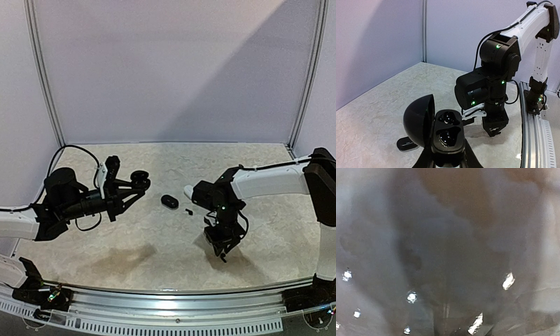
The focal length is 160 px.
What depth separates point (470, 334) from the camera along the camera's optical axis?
8.6 centimetres

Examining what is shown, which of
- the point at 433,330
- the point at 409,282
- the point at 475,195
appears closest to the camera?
the point at 475,195

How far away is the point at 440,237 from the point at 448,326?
0.054 m

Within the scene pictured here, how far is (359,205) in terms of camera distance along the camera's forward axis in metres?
0.049

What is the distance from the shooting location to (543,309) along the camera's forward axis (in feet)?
0.225

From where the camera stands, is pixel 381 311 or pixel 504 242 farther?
pixel 381 311

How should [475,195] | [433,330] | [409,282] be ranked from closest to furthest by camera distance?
1. [475,195]
2. [409,282]
3. [433,330]

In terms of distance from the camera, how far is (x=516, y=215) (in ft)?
0.149

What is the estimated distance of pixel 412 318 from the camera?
81 millimetres

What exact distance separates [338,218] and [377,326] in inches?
2.92

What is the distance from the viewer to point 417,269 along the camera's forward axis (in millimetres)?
61

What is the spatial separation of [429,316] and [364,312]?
4.2cm

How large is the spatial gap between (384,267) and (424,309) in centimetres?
2.9

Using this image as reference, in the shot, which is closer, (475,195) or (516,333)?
(475,195)

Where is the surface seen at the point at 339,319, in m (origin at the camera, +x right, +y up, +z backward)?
(-0.085, -0.050, -0.099)

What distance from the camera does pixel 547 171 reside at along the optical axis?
1.43 inches

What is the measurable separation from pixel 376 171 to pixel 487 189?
1.31 inches

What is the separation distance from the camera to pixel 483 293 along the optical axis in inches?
2.57

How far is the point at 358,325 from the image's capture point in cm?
9.8

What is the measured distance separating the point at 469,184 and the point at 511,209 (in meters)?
0.015

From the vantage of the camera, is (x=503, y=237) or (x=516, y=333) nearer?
(x=503, y=237)

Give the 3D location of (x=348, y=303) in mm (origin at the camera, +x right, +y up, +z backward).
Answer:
(-61, -30, -83)

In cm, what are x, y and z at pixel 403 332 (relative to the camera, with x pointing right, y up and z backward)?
(-3.0, -5.2, -9.3)
